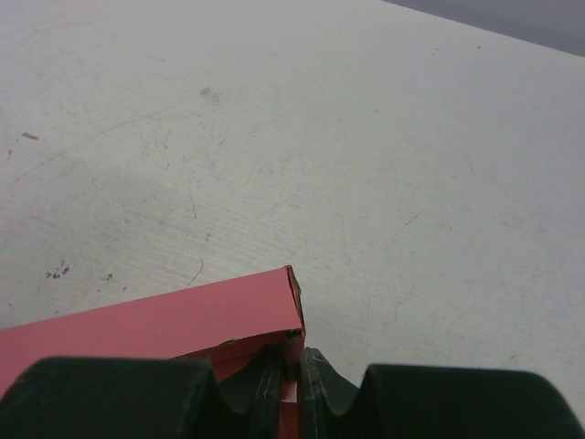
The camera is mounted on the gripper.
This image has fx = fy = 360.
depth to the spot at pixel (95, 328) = 3.9 inches
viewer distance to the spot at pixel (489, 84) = 13.5 inches
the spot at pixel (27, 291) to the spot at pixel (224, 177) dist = 4.9 inches
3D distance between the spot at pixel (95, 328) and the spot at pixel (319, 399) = 2.5 inches
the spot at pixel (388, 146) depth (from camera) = 10.8 inches
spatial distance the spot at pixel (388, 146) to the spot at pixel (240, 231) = 5.3 inches
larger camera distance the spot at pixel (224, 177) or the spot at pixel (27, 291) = The spot at pixel (224, 177)
